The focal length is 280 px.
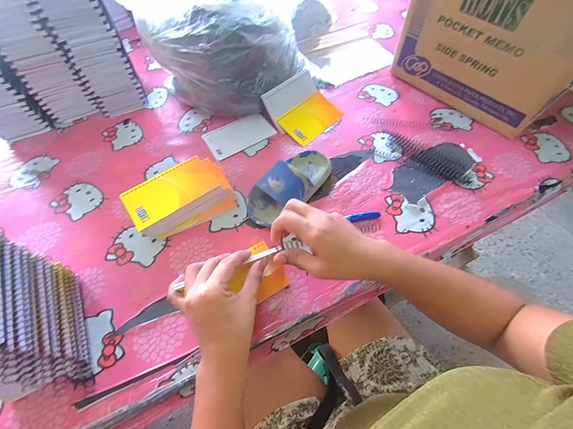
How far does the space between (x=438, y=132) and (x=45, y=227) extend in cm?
73.5

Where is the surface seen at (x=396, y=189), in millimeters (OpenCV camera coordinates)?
(189, -44, 479)

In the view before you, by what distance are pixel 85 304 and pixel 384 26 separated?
0.953m

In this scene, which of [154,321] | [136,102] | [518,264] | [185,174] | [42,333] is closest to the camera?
[42,333]

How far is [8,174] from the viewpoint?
0.524 metres

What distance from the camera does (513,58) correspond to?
1.520ft

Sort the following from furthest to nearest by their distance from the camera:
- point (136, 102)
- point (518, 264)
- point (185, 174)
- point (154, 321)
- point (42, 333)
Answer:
point (518, 264) → point (136, 102) → point (185, 174) → point (154, 321) → point (42, 333)

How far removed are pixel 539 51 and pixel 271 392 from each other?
704 millimetres

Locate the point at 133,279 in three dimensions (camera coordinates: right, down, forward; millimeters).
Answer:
(-227, 96, 410)

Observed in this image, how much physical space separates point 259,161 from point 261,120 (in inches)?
4.24

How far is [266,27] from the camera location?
488 mm

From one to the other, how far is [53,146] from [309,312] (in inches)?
23.74

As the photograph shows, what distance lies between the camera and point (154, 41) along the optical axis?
0.491 metres

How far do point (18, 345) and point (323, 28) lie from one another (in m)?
0.818

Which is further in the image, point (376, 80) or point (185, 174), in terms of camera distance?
point (376, 80)

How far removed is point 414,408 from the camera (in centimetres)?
21.5

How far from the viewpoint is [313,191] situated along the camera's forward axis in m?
0.458

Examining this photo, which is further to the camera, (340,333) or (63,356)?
(340,333)

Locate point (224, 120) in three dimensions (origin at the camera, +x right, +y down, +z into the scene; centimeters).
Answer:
(-13.3, -20.1, 59.2)

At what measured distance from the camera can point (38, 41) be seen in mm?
489

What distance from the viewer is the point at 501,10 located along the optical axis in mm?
443

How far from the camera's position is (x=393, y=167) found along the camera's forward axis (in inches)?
19.97
